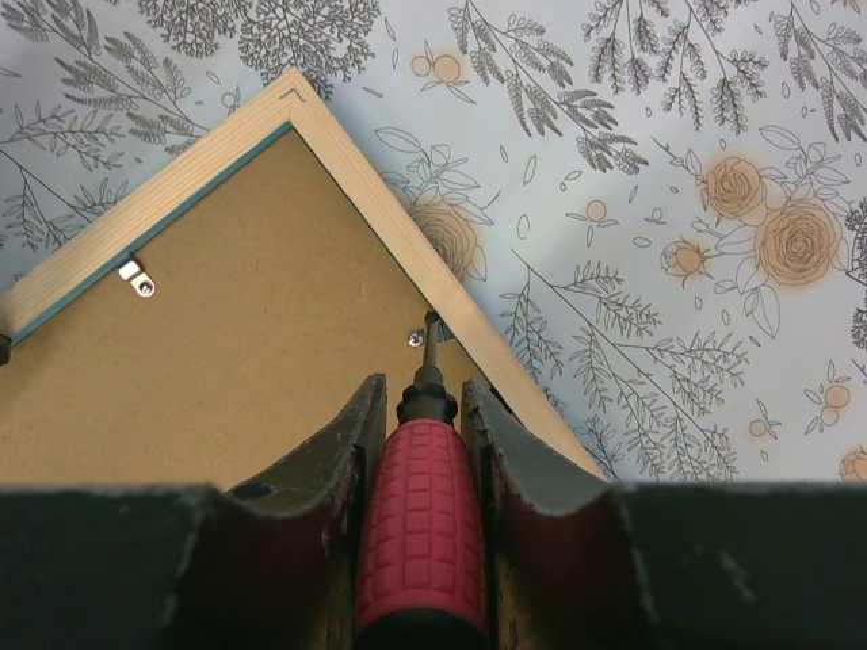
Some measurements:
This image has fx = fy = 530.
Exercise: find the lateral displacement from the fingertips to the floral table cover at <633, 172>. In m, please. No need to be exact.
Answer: About 0.09 m to the right, I think.
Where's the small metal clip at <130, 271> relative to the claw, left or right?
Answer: Going by the photo, left.
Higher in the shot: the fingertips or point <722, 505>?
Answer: The fingertips are higher in the shot.
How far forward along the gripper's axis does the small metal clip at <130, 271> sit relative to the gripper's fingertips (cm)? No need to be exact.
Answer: It's 7 cm.
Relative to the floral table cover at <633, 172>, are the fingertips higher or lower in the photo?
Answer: The fingertips are lower in the photo.
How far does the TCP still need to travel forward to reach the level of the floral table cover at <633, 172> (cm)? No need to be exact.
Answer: 12 cm more.
